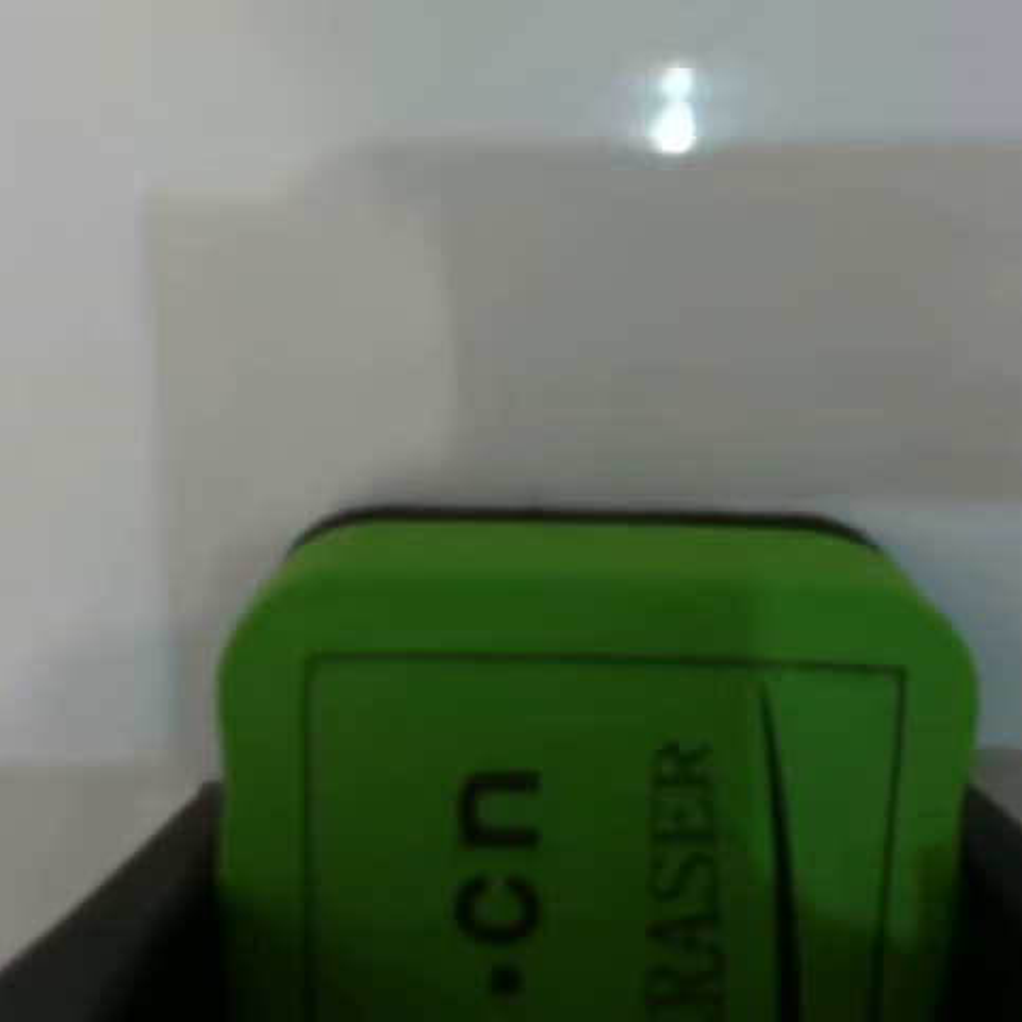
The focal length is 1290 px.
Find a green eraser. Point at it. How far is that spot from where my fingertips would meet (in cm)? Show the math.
Where the fingertips would meet: pixel (575, 838), depth ≈ 12.0 cm
Green eraser: pixel (578, 771), depth ≈ 9.3 cm
Ahead = object depth - fingertip depth = 9.3 - 12.0 = -2.7 cm
Right of the fingertips ≈ 0.0 cm
Down from the fingertips ≈ -1.1 cm
Straight-line distance = √(ahead² + right² + down²) = √((-2.7)² + 0.0² + (-1.1)²) = 2.9 cm
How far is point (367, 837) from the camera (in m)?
0.10
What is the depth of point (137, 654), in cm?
11.1
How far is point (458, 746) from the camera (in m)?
0.09
